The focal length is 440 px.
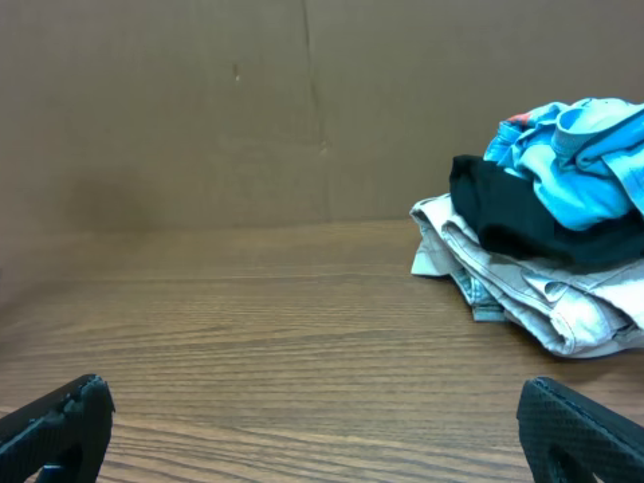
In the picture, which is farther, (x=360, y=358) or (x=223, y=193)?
(x=223, y=193)

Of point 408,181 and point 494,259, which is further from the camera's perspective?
point 408,181

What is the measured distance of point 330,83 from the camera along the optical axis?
54.9 centimetres

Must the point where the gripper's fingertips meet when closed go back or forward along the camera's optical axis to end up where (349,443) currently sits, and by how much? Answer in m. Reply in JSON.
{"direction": "forward", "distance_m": 0.205}

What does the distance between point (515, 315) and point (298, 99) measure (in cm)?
37.5

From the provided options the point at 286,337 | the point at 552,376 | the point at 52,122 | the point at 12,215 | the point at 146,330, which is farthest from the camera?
the point at 12,215

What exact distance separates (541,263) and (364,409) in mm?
184

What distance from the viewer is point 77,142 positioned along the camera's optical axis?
0.65 meters

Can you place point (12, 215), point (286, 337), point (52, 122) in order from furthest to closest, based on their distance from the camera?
point (12, 215), point (52, 122), point (286, 337)

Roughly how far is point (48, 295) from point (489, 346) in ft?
1.72

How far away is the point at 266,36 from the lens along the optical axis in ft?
1.75

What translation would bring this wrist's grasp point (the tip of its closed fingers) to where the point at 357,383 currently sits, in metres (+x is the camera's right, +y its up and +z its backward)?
(0.030, -0.079, -0.255)

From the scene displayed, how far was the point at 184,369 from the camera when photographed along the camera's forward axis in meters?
0.39

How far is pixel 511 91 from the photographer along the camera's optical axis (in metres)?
0.52

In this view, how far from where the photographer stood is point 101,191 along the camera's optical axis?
2.258ft

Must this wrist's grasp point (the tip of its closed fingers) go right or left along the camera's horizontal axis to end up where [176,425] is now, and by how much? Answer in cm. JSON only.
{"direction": "left", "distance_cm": 11.0}

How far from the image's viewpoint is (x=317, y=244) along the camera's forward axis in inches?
23.05

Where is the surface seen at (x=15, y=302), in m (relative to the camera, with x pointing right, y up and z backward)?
(-0.392, -0.078, -0.545)

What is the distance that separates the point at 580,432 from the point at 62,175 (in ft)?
2.55

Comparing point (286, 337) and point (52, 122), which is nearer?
point (286, 337)

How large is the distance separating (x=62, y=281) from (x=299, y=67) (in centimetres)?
42.7

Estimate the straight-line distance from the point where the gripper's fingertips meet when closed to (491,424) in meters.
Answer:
0.25

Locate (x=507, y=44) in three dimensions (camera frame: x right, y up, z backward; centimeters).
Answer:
(21.3, 22.5, -49.8)

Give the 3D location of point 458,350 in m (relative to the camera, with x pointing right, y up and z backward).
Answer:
(0.115, -0.092, -0.369)

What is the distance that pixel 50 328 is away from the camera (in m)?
0.48

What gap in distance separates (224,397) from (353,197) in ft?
1.16

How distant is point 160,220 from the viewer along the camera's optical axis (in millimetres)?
697
